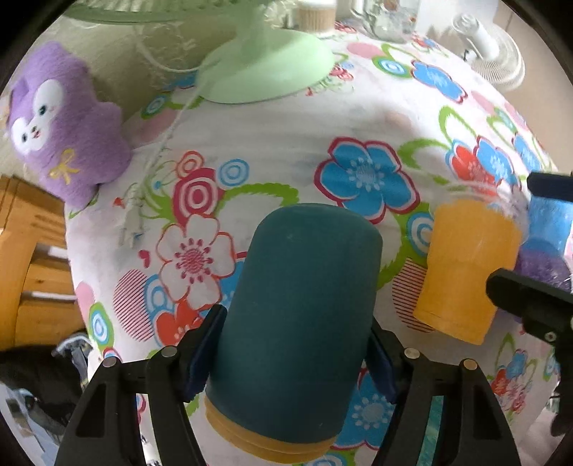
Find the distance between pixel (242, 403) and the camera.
6.8 centimetres
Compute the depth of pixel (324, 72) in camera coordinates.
18.2 centimetres
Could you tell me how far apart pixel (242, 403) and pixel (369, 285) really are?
7.3 centimetres
